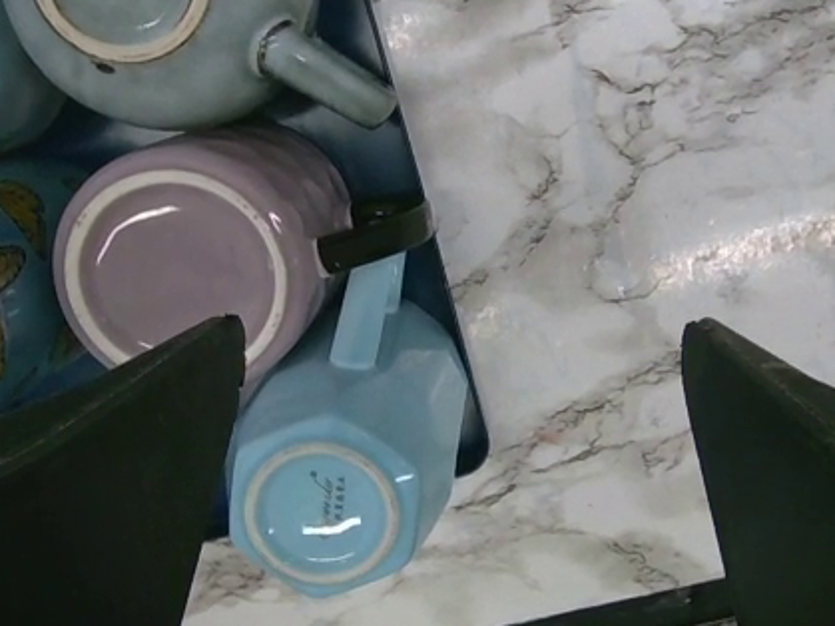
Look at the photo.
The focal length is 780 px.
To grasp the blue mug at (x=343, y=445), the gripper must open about 3 inches.
